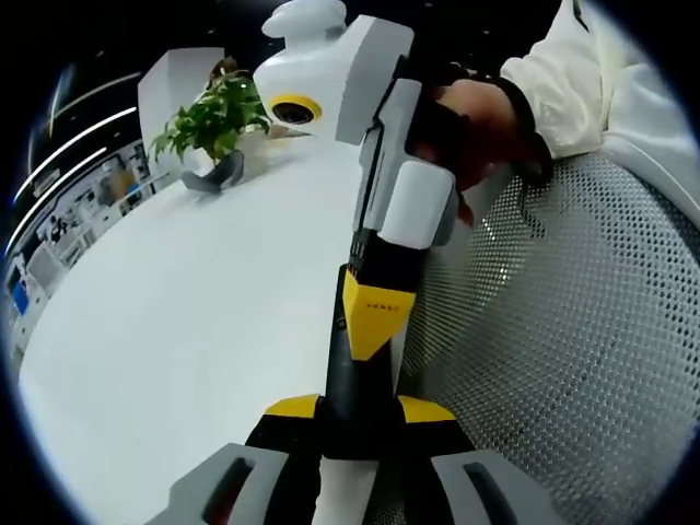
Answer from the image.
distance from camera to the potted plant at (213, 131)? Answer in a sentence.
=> It's roughly 15.8 inches from the lens.
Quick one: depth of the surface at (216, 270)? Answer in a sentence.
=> It's about 8.7 inches away.
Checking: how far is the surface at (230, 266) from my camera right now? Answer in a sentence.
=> It's about 8.9 inches away.
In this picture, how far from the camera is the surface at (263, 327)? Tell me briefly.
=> Depth: 6.5 inches.
